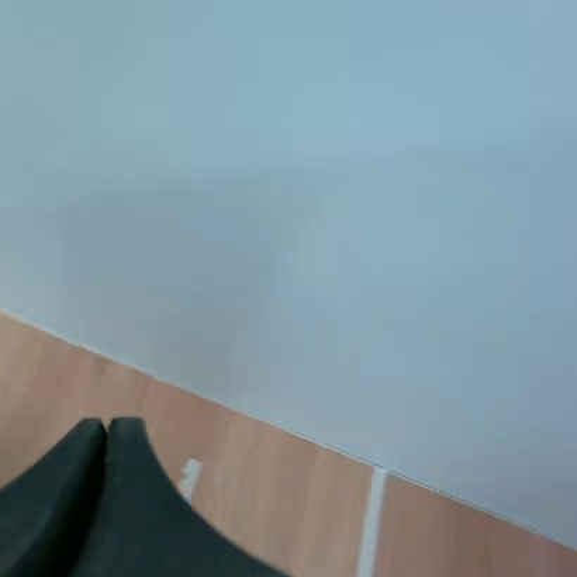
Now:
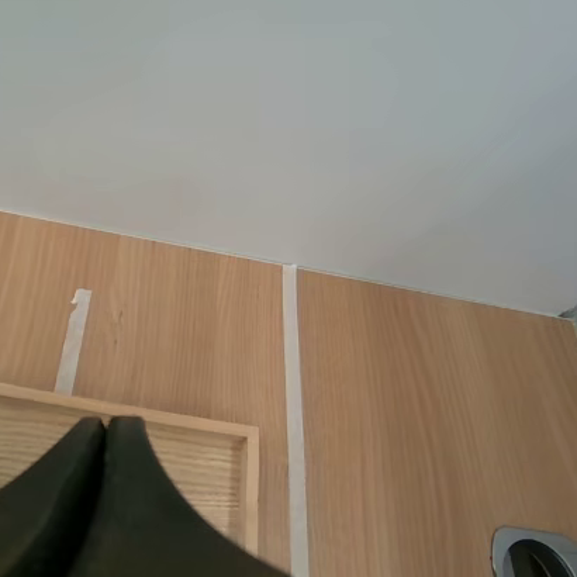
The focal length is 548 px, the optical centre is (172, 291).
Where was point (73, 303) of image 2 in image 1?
[184, 472]
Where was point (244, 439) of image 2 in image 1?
out of view
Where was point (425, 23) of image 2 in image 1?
[543, 368]
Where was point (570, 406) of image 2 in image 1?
out of view
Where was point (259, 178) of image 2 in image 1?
[368, 411]
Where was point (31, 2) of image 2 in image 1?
[209, 276]
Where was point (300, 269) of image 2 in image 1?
[390, 474]
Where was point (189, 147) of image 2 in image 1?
[311, 379]
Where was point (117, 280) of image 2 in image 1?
[225, 456]
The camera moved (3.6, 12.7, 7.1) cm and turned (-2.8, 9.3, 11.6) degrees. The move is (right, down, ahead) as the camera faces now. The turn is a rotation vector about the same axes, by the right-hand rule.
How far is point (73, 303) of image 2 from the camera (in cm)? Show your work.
Same point in image 1: (184, 472)
Lens distortion: small
With the camera's turn undone = (184, 472) rotated by (2.8, -9.3, -11.6) degrees = (129, 447)
Parallax in y = 447 - 303 = 144 px
Pixels from centre = 447 - 291 = 156 px
Depth = (focal length * move down - pixels from centre * move ahead) / parallax = (548 * 12.7 - 156 * 7.1) / 144 = (6959.6 - 1107.6) / 144 = 5852 / 144 = 40.6 cm
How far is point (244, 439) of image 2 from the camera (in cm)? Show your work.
Same point in image 1: out of view, so can't triangulate
Depth by eye ≈ 35.7 cm
